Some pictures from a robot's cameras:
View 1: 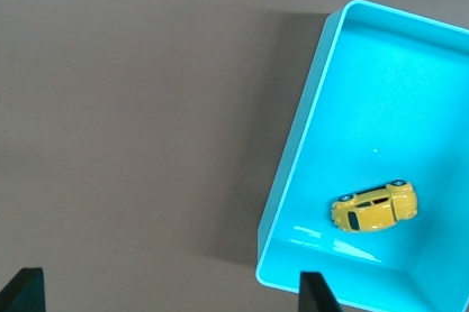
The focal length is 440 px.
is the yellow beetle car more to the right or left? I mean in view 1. right
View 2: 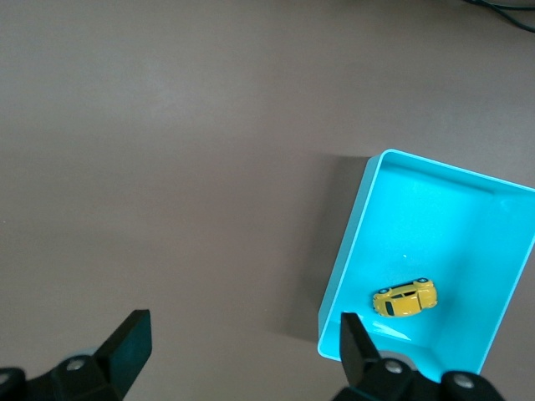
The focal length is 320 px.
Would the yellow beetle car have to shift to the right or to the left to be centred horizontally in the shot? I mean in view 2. left
